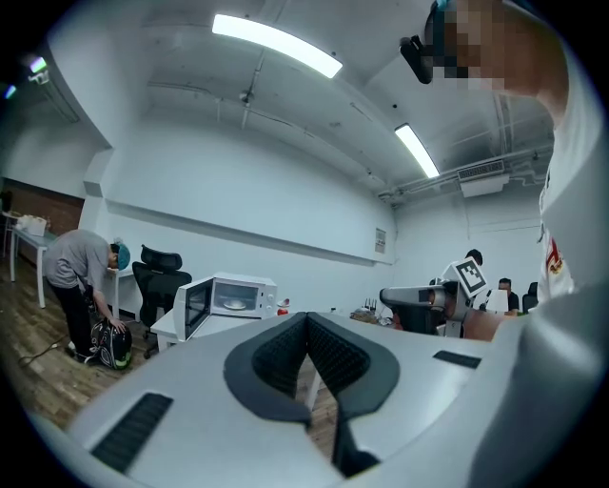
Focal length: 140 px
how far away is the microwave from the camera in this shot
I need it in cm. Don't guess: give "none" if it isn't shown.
89
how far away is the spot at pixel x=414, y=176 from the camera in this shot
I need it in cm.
244
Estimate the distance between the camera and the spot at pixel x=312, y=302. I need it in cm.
233
